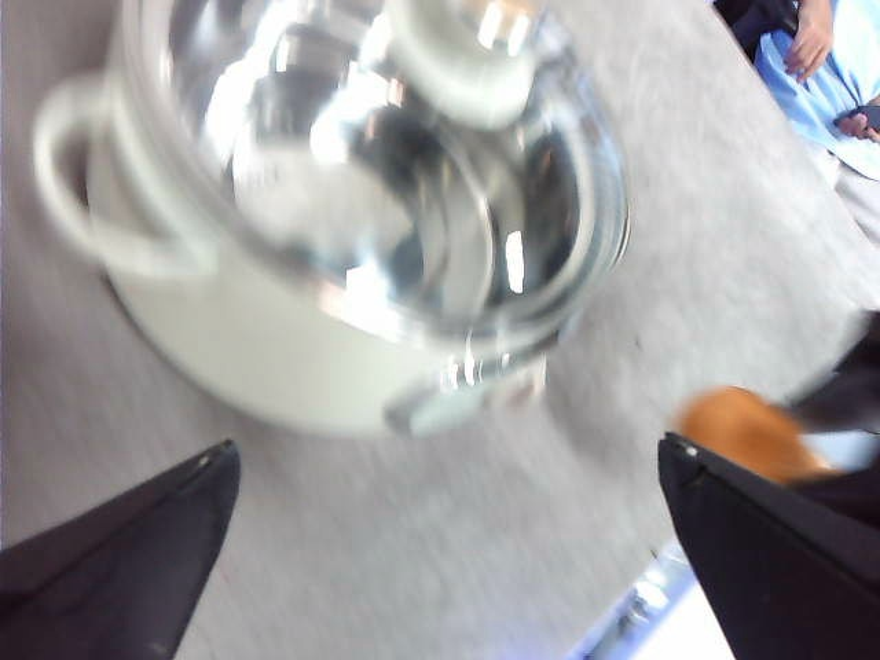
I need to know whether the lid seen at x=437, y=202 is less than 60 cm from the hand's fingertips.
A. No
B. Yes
B
